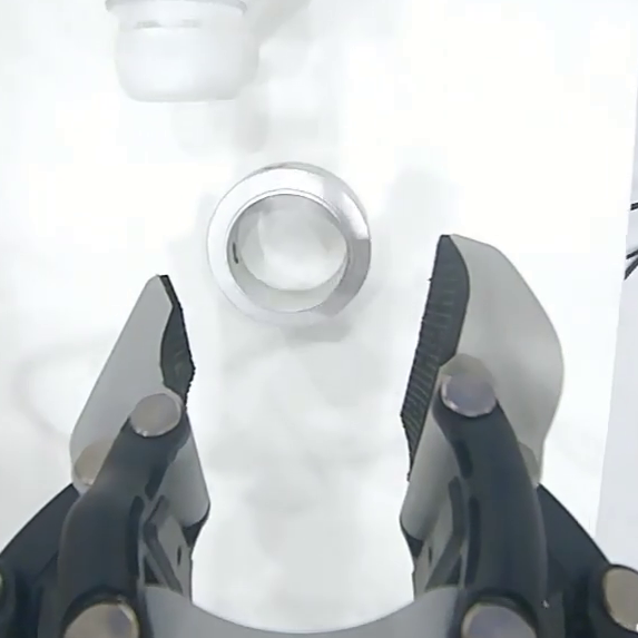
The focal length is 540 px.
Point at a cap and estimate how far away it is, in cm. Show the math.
Location: (178, 54)
Endpoints: (185, 0), (185, 101)
Apparent size = 101 - 0 = 101 px
Actual size ≈ 2.1 cm
Distance = focal length * actual size / apparent size = 540 * 2.1 / 101 = 11.2 cm
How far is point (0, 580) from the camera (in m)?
0.067
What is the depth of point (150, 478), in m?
0.075
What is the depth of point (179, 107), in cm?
16.2
